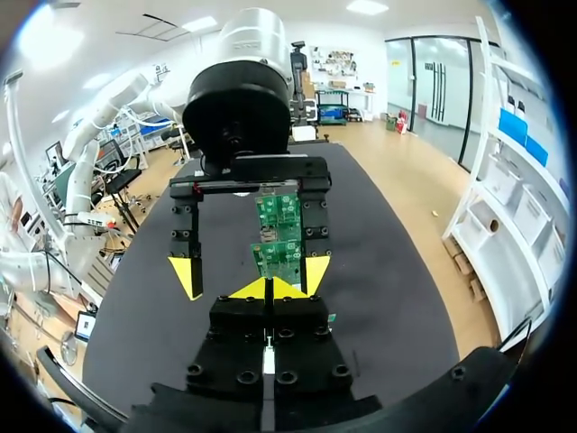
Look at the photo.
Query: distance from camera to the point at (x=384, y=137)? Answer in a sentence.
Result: As far as I can tell, the point at (x=384, y=137) is 280.1 centimeters from the camera.
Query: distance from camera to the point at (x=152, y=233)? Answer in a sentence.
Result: As far as I can tell, the point at (x=152, y=233) is 42.8 centimeters from the camera.
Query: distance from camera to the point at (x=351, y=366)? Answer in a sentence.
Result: As far as I can tell, the point at (x=351, y=366) is 17.2 centimeters from the camera.
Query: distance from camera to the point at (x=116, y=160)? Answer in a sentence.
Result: As far as I can tell, the point at (x=116, y=160) is 160.6 centimeters from the camera.
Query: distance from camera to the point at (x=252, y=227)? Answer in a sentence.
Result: As far as I can tell, the point at (x=252, y=227) is 40.9 centimeters from the camera.
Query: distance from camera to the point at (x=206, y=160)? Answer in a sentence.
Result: As far as I can tell, the point at (x=206, y=160) is 14.6 centimeters from the camera.
